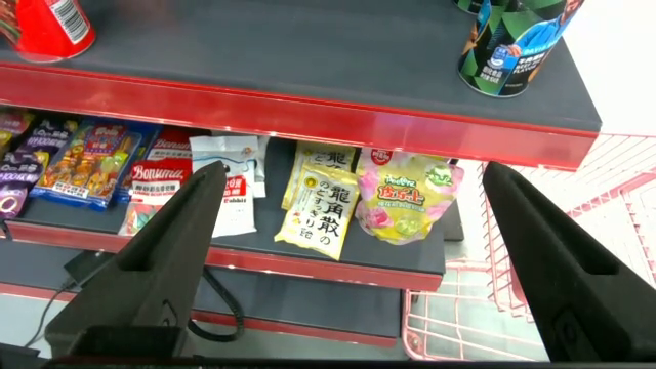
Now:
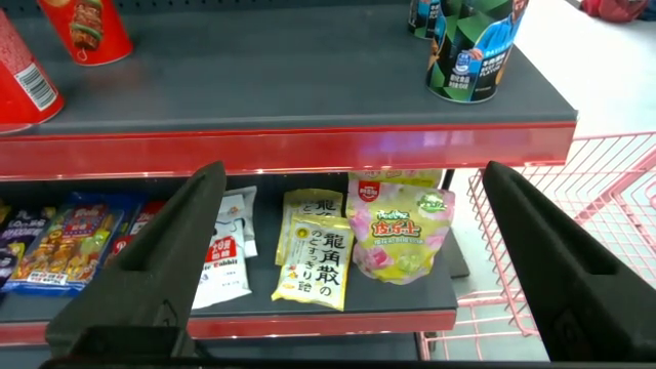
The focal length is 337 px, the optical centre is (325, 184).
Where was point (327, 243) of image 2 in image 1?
[333, 195]
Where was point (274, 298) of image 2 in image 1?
[276, 239]
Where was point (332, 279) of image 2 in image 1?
[333, 230]
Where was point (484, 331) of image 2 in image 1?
[465, 294]
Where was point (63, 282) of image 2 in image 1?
[84, 195]
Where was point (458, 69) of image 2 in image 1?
[493, 62]
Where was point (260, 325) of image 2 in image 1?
[260, 261]
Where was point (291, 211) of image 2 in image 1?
[303, 159]
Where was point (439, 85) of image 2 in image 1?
[470, 73]
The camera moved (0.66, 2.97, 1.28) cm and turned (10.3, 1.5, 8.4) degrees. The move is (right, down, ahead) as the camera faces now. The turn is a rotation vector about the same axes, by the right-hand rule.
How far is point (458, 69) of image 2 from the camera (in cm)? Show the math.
Match in image 1: (493, 62)
Lens distortion: small
With the camera's turn undone = (493, 62) rotated by (-10.3, -1.5, -8.4) degrees = (460, 107)
Disparity in y = 107 - 69 = 38 px
Pixels from centre = 107 - 184 = -77 px
Depth = (focal length * move down - pixels from centre * move ahead) / disparity = (337 * 2.97 - (-77) * 1.28) / 38 = (1000.89 - (-98.56)) / 38 = 1099.45 / 38 = 28.9 cm
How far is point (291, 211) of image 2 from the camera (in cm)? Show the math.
Match in image 1: (303, 159)
Lens distortion: small
With the camera's turn undone = (303, 159) rotated by (-10.3, -1.5, -8.4) degrees = (295, 224)
Disparity in y = 224 - 211 = 13 px
Pixels from centre = 224 - 184 = 40 px
Depth = (focal length * move down - pixels from centre * move ahead) / disparity = (337 * 2.97 - 40 * 1.28) / 13 = (1000.89 - 51.2) / 13 = 949.69 / 13 = 73.1 cm
